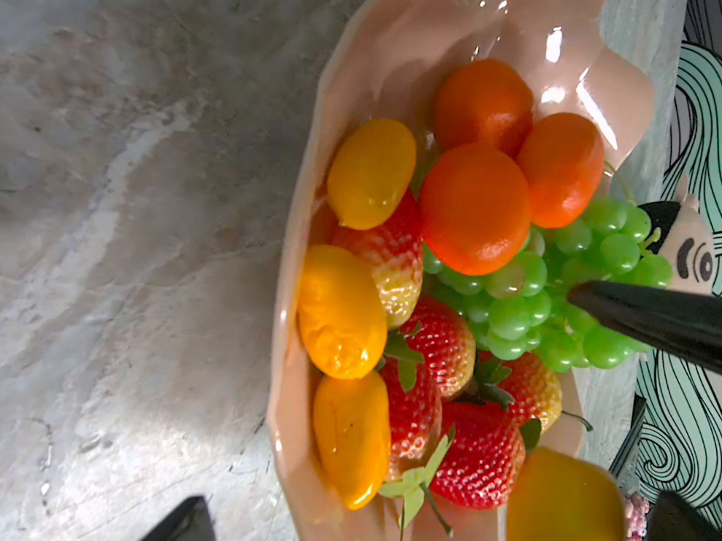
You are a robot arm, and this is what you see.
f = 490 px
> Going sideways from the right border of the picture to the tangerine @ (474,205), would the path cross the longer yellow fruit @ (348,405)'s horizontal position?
No.
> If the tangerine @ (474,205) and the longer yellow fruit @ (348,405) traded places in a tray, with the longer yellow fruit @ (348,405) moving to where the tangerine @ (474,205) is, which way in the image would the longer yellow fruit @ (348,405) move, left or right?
Right.
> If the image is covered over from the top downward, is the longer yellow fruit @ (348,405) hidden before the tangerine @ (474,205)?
No.
